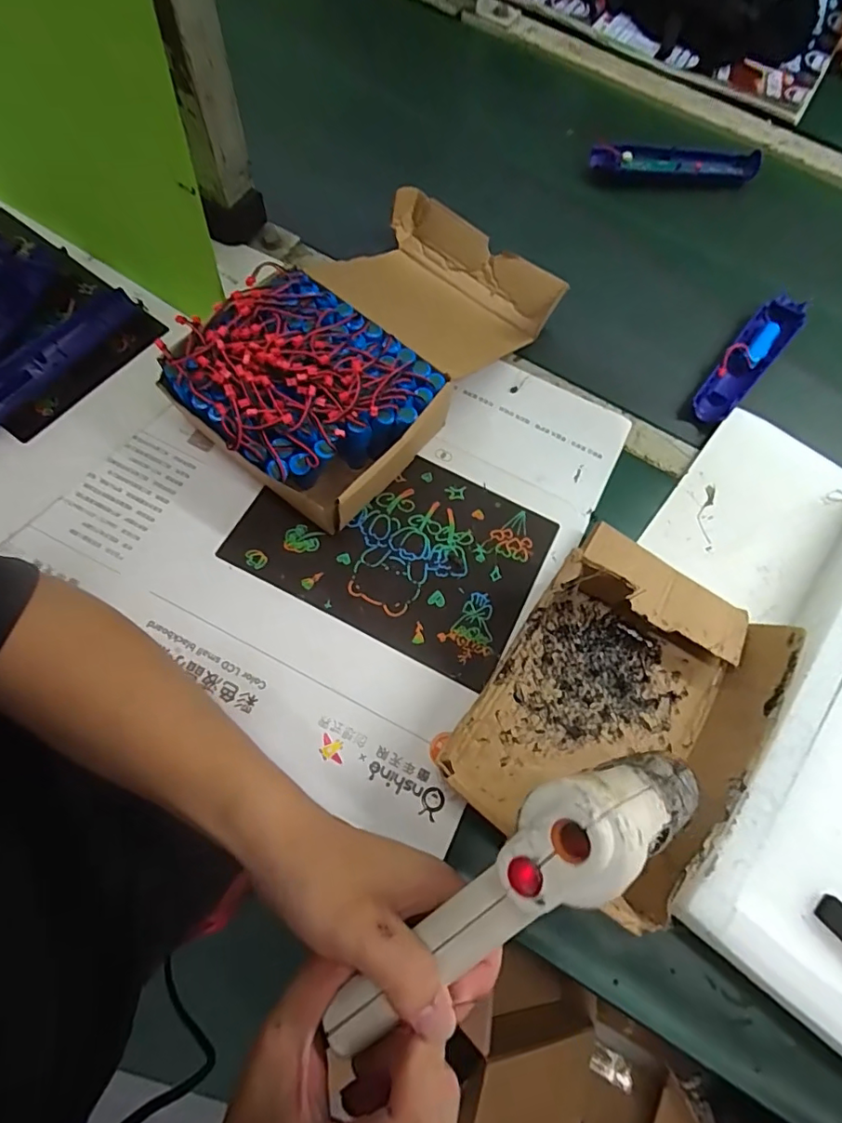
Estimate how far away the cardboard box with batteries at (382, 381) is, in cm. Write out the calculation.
Edge pixels: (466, 220), (232, 459)
Real span ≈ 26.5 cm
Apparent span = √((466 − 232)² + (459 − 220)²) = 334 px
Focal length ≈ 530 px
Distance from the camera = focal length × real span ÷ apparent span = 530 × 26.5 ÷ 334 = 42.1 cm
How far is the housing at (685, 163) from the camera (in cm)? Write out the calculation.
Edge pixels: (588, 164), (760, 167)
Real span ≈ 17.7 cm
Apparent span = √((760 − 588)² + (167 − 164)²) = 172 px
Distance from the camera = focal length × real span ÷ apparent span = 530 × 17.7 ÷ 172 = 54.5 cm
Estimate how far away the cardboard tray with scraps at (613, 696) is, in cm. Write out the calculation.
Edge pixels: (799, 628), (623, 928)
Real span ≈ 22.2 cm
Apparent span = √((799 − 623)² + (928 − 628)²) = 348 px
Distance from the camera = focal length × real span ÷ apparent span = 530 × 22.2 ÷ 348 = 33.8 cm
